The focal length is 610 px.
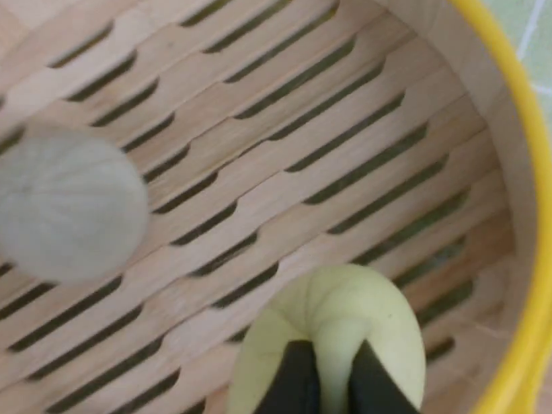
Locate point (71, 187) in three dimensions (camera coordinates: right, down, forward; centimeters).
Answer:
(-7.6, -0.7, 23.3)

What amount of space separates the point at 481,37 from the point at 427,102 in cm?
3.1

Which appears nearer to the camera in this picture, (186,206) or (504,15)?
(186,206)

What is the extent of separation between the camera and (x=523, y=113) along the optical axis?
198 millimetres

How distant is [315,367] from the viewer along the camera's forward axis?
0.10m

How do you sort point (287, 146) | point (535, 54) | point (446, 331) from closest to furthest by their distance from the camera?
point (446, 331) < point (287, 146) < point (535, 54)

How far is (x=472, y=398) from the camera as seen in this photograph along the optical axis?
0.19 metres

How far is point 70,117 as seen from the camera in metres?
0.24

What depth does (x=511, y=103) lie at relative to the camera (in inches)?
7.91

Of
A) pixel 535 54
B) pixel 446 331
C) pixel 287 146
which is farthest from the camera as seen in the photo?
pixel 535 54

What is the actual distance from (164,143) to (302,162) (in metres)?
0.05

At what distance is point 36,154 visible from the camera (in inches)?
9.27

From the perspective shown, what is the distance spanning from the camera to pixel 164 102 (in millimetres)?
239

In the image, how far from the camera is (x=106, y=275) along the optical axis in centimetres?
22.7

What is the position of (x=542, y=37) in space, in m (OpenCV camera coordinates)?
(0.112, -0.071, 0.255)

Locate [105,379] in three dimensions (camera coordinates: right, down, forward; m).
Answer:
(-0.062, 0.063, 0.224)

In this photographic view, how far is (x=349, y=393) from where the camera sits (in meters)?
0.10

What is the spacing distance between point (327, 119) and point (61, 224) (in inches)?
4.19

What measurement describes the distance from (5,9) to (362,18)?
132 millimetres

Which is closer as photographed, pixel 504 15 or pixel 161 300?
pixel 161 300

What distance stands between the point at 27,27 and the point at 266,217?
0.387 feet

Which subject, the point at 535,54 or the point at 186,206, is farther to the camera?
the point at 535,54

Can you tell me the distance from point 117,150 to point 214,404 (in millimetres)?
101
